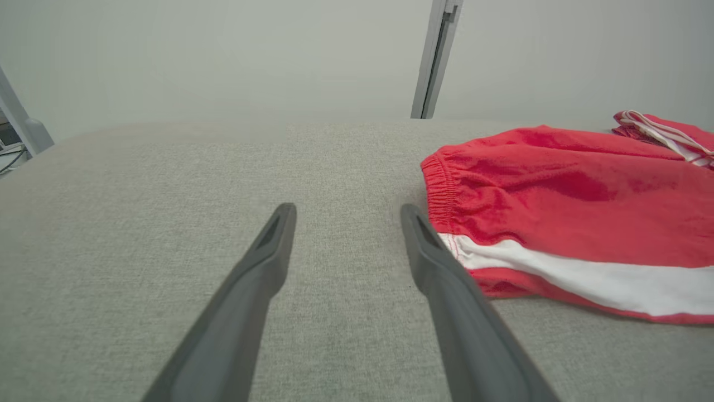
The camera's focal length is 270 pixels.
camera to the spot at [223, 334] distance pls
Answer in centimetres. 5.8
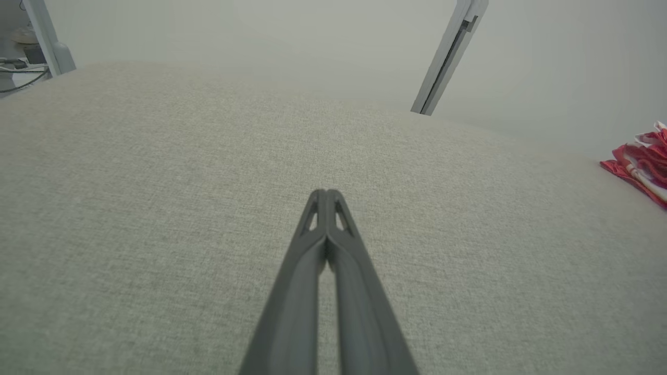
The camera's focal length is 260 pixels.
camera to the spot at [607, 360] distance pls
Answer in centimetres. 16.0
